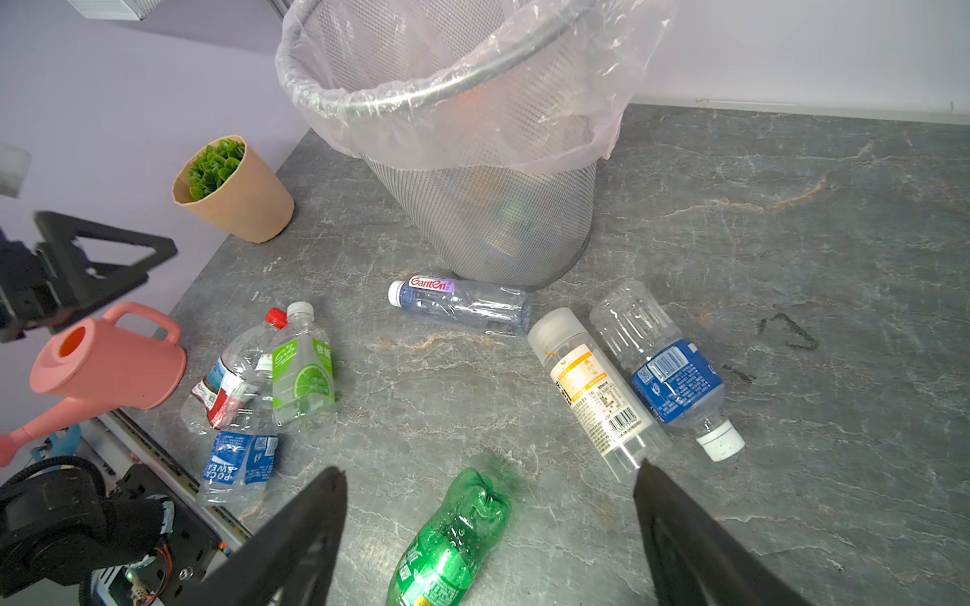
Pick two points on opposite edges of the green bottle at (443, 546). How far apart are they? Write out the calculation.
Physical size: about 5.9 cm
Endpoints: (420, 530), (478, 569)
Size in the image = sqrt((478 - 420)^2 + (569 - 530)^2) = 70 px
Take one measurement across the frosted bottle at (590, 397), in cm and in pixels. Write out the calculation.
Physical size: about 5.5 cm
Endpoints: (571, 410), (621, 376)
Size in the image = sqrt((621 - 571)^2 + (410 - 376)^2) = 60 px
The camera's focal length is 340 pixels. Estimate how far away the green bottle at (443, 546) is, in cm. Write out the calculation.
Depth = focal length * physical size / size in the image = 340 * 5.9 / 70 = 28.7 cm
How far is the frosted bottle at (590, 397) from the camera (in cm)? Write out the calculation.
Depth = focal length * physical size / size in the image = 340 * 5.5 / 60 = 31.2 cm
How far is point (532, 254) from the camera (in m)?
0.364
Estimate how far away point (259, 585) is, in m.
0.063
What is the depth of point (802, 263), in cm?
36.4
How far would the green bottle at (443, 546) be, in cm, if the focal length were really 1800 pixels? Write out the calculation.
Depth = focal length * physical size / size in the image = 1800 * 5.9 / 70 = 151.7 cm
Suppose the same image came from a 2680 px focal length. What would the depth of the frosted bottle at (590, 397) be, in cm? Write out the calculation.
Depth = focal length * physical size / size in the image = 2680 * 5.5 / 60 = 245.7 cm
